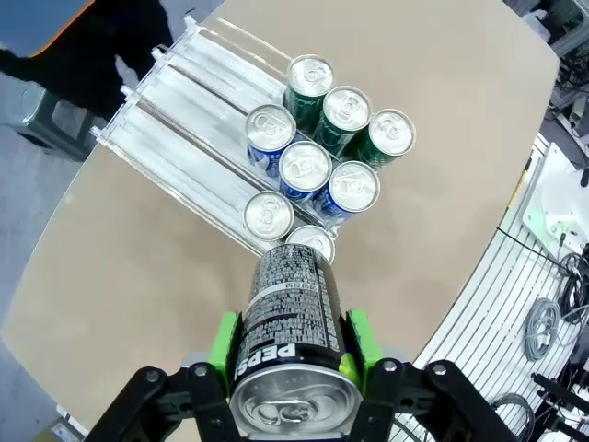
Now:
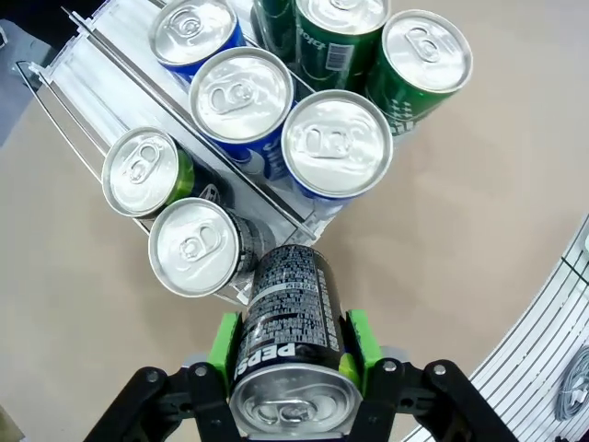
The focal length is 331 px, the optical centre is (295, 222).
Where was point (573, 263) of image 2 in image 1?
[516, 236]
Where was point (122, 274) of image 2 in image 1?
[200, 280]
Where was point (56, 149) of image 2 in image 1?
[128, 195]
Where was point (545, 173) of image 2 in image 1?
[475, 176]
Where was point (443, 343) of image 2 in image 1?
[420, 296]
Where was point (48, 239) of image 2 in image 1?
[130, 264]
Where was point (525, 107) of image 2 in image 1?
[458, 133]
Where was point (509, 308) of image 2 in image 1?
[461, 268]
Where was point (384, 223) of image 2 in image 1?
[371, 223]
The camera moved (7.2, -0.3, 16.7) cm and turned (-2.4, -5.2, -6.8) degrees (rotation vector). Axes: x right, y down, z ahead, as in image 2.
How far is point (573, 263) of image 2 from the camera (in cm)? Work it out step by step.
Same point in image 1: (516, 236)
Lens distortion: too large to triangulate
Depth by eye ≈ 41.6 cm
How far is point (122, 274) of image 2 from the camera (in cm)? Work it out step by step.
Same point in image 1: (200, 280)
Lens distortion: too large to triangulate
Depth by eye ≈ 29.9 cm
